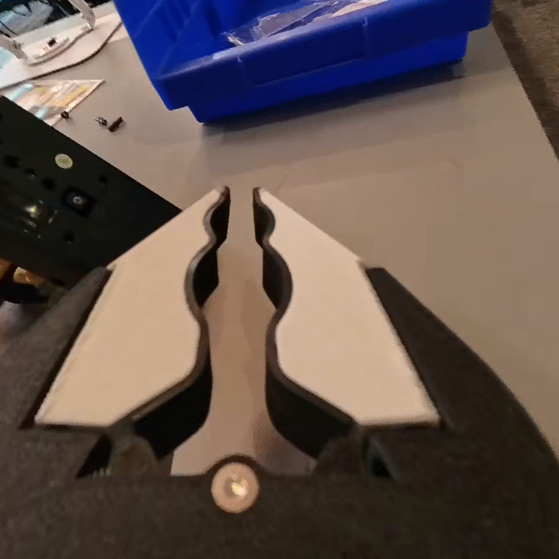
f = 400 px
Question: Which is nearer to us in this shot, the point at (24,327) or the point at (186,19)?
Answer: the point at (24,327)

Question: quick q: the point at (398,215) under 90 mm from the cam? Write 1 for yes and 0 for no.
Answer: 0

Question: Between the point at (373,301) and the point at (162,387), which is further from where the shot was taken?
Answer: the point at (373,301)

